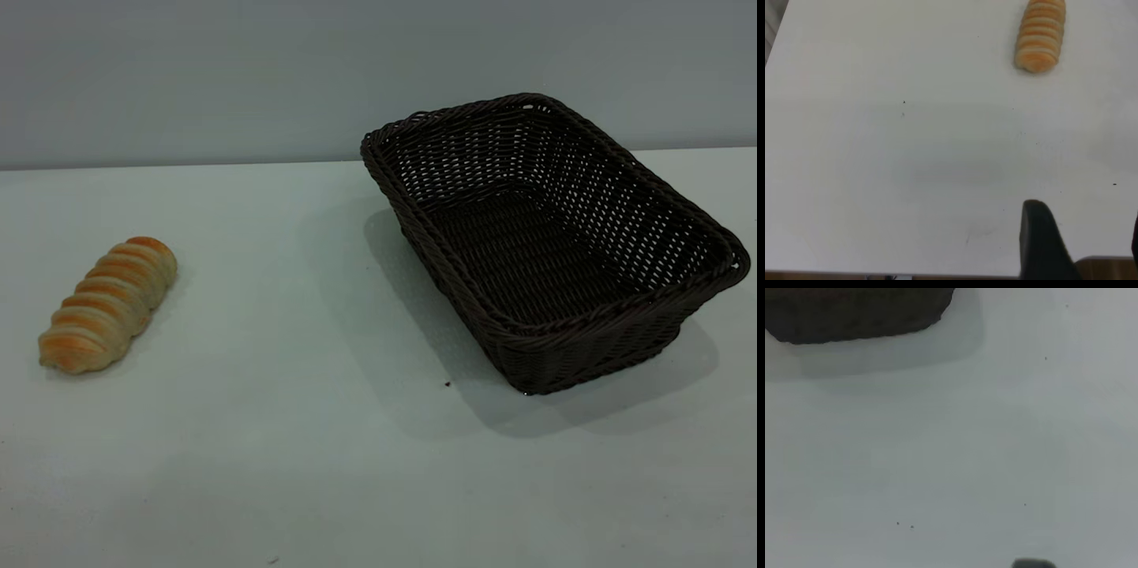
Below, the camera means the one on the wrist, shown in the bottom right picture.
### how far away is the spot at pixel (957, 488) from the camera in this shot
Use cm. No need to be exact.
About 48cm.

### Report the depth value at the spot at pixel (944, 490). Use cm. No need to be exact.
About 48cm from the camera.

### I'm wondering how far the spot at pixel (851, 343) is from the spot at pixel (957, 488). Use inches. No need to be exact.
~6in

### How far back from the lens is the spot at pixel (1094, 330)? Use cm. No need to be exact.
It's roughly 56cm from the lens.

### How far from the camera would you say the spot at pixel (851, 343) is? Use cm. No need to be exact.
Its depth is about 53cm.

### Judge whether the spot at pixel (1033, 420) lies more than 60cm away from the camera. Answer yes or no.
No

